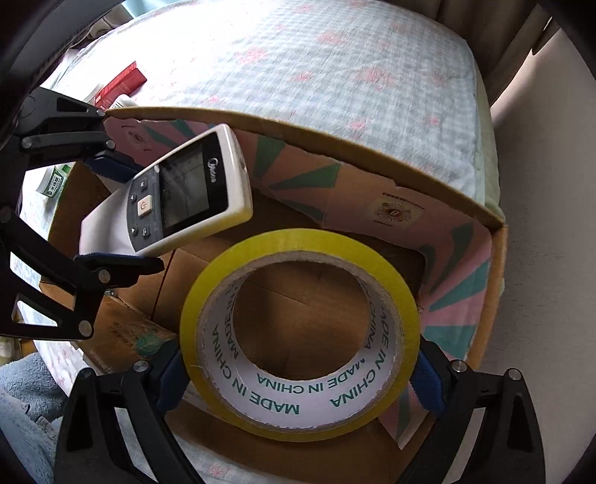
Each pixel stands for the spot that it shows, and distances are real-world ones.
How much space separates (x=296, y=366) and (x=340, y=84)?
302 millimetres

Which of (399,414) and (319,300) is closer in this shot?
(399,414)

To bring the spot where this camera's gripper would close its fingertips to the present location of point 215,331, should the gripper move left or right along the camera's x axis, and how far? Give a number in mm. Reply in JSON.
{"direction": "left", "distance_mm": 38}

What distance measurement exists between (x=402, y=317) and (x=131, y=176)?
17.1cm

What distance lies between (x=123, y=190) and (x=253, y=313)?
0.140 m

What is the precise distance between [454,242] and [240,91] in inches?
10.72

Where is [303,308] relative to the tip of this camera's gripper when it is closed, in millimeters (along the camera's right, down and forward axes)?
(3, 8, 54)

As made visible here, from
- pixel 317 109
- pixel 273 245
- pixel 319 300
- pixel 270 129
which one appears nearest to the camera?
pixel 273 245

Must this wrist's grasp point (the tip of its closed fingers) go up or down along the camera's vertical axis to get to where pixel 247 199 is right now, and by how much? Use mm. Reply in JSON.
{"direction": "up", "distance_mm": 62}

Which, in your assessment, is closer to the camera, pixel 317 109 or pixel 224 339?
pixel 224 339

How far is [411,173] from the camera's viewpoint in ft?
0.307

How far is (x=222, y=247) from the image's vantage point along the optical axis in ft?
0.636

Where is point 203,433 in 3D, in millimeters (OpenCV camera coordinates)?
(-52, 98, 88)

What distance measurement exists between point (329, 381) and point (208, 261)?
5.61 inches

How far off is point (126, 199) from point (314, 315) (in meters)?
0.165

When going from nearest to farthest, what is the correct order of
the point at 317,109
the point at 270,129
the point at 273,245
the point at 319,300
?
the point at 273,245, the point at 270,129, the point at 319,300, the point at 317,109

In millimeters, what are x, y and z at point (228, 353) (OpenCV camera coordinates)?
(-35, 50, 104)

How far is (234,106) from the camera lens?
21.5 centimetres

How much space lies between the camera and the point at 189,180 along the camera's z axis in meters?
0.105

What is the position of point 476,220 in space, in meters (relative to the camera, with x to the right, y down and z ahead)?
(0.095, -0.018, 0.094)

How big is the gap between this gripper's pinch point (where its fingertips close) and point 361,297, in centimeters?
7.1

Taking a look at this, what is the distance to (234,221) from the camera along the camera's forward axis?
0.334 feet

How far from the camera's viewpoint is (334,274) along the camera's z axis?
0.184 meters

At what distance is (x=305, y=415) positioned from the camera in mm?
90

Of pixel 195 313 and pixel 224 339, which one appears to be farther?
pixel 224 339

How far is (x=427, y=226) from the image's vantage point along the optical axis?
0.419ft

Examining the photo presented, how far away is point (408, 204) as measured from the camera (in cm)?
11.3
